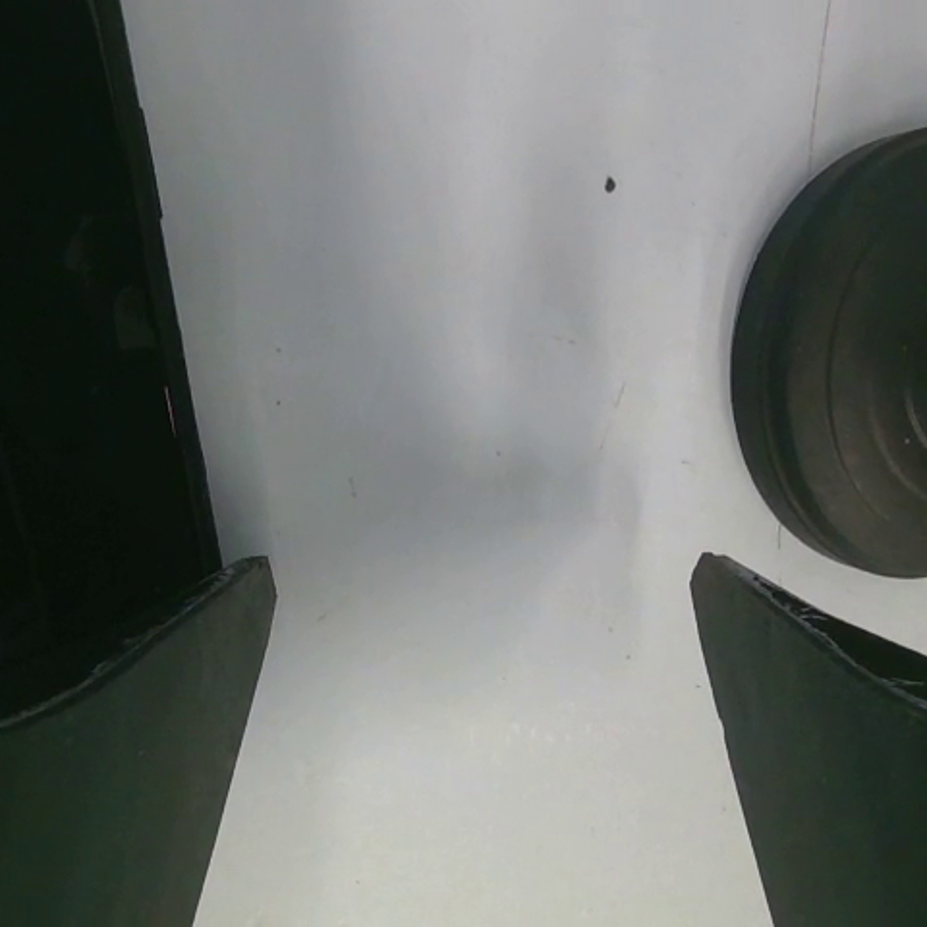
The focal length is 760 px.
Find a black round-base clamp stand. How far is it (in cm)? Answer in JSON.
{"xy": [916, 358], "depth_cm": 17.2}
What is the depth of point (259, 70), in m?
0.137
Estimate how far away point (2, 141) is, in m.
0.122
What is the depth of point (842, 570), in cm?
20.1
